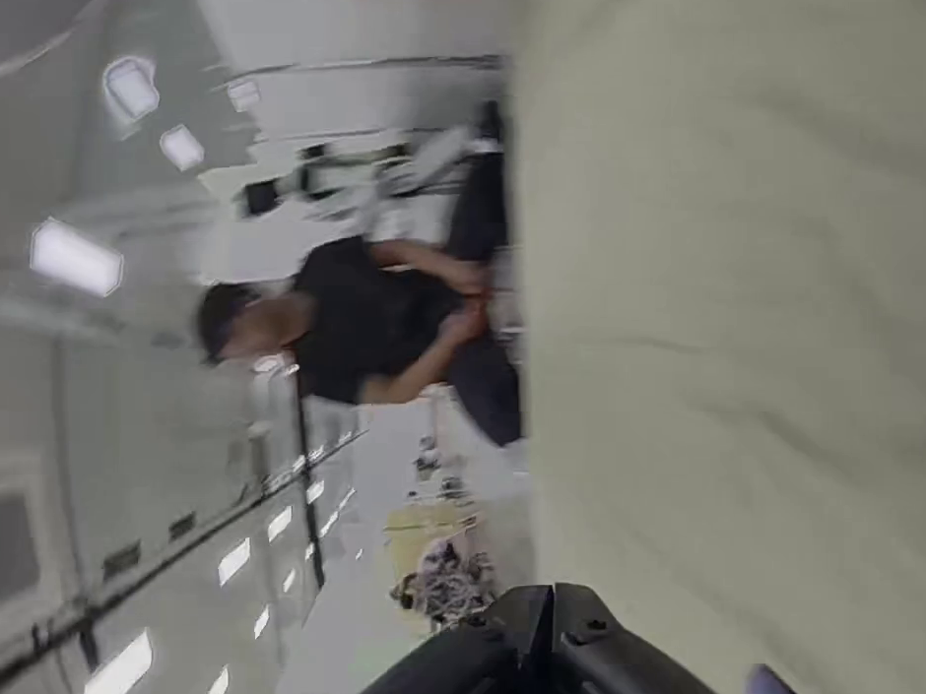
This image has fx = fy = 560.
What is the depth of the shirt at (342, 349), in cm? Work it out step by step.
Actual size ≈ 41.6 cm
Opposite edges: (317, 395), (388, 270)
Size in the image = √((388 − 317)² + (395 − 270)²) = 144 px
Distance from the camera = focal length × actual size ÷ size in the image = 560 × 41.6 ÷ 144 = 161.8 cm
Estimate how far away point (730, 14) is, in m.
0.29
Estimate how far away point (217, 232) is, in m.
5.48
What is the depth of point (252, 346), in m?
1.37
